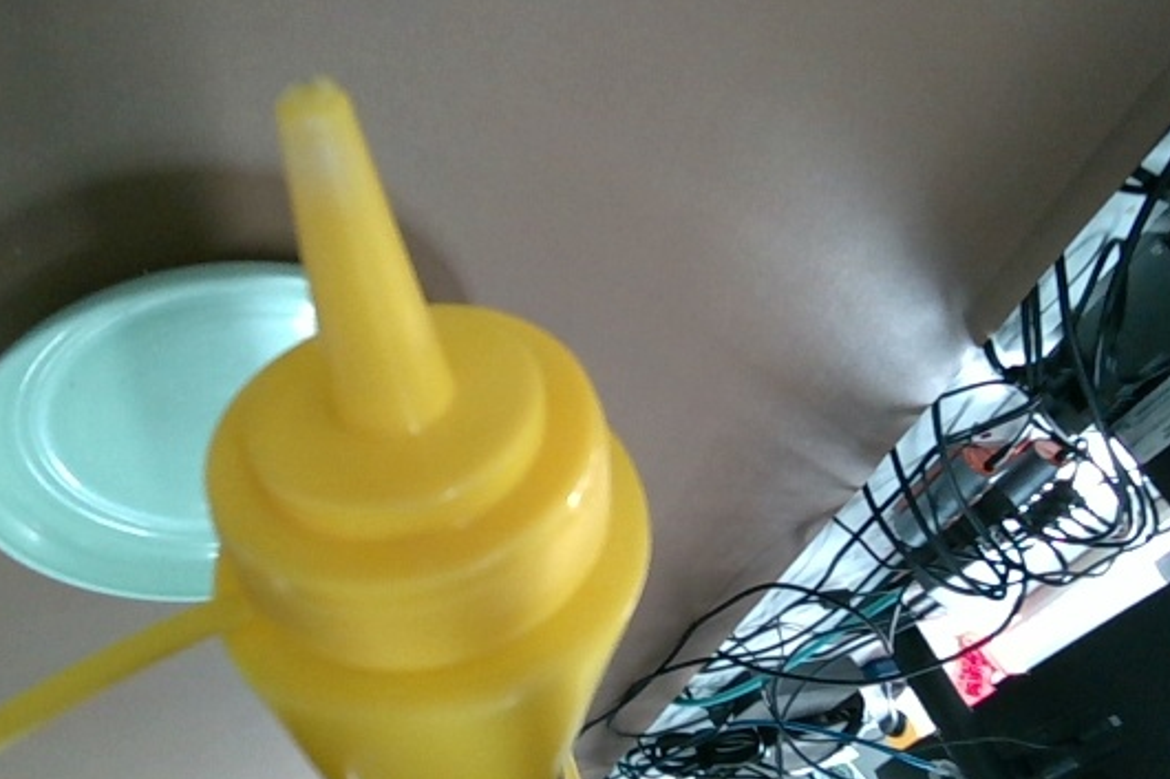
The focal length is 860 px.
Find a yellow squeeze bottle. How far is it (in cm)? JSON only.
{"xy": [429, 504], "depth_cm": 8.6}
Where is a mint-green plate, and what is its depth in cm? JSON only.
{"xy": [80, 438], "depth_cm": 32.1}
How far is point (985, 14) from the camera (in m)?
0.317
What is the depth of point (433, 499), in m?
0.086
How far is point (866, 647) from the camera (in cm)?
84.4
